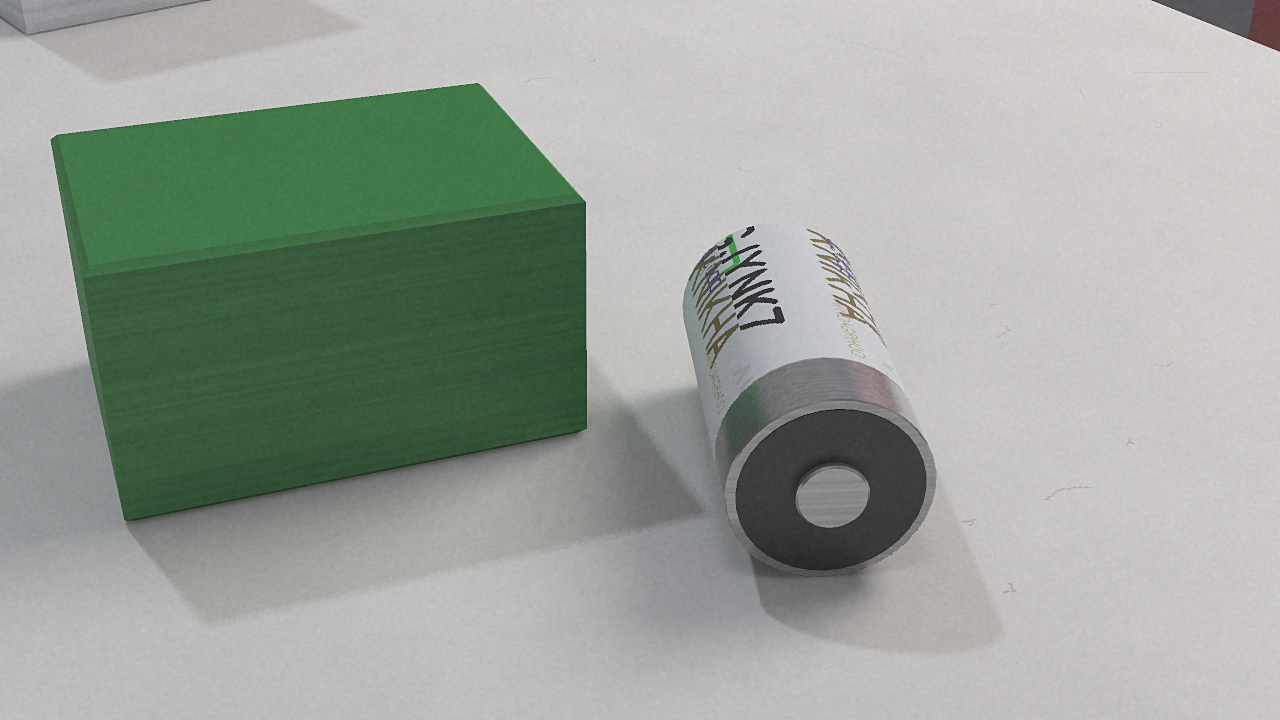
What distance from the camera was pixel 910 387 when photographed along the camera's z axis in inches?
9.77

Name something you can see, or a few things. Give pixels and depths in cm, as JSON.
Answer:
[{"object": "battery", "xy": [803, 404], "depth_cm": 19.4}]

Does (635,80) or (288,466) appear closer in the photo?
(288,466)

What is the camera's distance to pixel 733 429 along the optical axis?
201 mm

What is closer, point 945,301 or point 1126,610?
point 1126,610

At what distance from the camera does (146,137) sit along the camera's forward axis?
233mm

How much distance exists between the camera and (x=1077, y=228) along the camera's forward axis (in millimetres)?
298

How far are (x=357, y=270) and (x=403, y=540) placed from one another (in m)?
0.035

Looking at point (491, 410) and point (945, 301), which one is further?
point (945, 301)

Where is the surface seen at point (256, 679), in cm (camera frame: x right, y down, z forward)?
(-4.4, 3.7, 18.9)

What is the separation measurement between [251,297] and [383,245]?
18 millimetres

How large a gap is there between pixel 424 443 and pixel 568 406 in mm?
21

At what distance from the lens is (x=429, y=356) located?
22.0 cm

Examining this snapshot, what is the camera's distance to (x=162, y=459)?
21.2 centimetres

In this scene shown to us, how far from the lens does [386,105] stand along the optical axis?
9.63 inches

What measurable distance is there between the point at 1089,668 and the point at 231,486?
111 mm

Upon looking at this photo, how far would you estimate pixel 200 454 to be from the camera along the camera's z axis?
0.701 ft

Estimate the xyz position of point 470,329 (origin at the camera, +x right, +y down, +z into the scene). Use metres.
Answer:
(-0.023, -0.004, 0.220)
